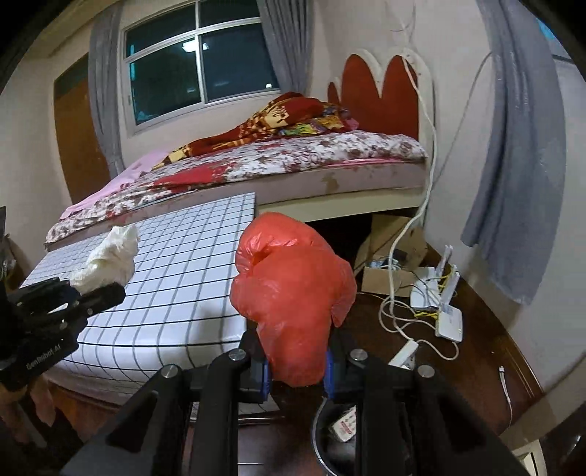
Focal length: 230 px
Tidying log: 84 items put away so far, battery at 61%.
[request] Let me check the distance from the crumpled red plastic bag near (293, 297) to the spot at pixel (178, 307). Report lengths in mm. Number only.
[reply] 266
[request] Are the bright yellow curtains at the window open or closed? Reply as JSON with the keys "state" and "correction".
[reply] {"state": "open", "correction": "The curtains are grey, not bright yellow."}
[request] What's the camera depth reading for the spot at pixel (281, 351)? Report lengths in mm. Number only.
[reply] 80
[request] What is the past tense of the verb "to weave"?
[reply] Wove
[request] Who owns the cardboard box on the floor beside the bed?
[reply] The photo can't show who owns the box.
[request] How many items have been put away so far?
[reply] So far, 84 items have been put away.
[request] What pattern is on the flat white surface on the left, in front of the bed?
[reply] A grid of dark lines
[request] Looking at this photo, what's the depth of the spot at pixel (409, 309)? Report lengths in mm. Number only.
[reply] 741
[request] is the crumpled red plastic bag near (293, 297) behind the spot at pixel (234, 219) depth-wise
[reply] No
